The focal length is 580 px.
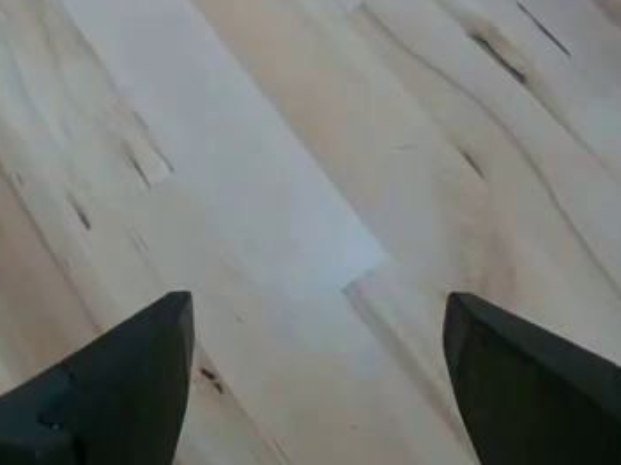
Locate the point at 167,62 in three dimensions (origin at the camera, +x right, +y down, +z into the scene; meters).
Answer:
(-0.057, -0.067, 0.219)

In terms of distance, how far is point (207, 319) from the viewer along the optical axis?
195 mm

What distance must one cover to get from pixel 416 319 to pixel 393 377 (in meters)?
0.021

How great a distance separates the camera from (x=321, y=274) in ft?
0.654

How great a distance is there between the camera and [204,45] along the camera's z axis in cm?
22.1

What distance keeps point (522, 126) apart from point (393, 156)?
4.8cm

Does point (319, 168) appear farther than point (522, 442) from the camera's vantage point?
Yes

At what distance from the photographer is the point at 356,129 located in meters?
0.212

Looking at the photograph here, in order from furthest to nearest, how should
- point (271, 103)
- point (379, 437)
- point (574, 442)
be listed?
point (271, 103) → point (379, 437) → point (574, 442)

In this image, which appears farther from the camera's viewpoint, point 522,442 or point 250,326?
point 250,326

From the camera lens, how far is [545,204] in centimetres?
20.6

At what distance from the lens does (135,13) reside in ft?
0.737

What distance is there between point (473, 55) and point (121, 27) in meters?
0.139

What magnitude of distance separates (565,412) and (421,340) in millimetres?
124

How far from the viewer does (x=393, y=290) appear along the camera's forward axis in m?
0.198

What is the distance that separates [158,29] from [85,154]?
0.194ft

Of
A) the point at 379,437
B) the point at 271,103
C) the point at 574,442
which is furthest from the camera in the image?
the point at 271,103

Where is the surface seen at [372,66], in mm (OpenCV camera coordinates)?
(23, -64, 219)

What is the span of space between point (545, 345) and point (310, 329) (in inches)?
4.61

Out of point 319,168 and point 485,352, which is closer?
point 485,352

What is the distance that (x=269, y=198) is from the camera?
8.10 inches

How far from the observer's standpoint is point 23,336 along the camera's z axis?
194 millimetres

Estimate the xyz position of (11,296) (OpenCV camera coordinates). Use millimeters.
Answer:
(-108, 23, 197)
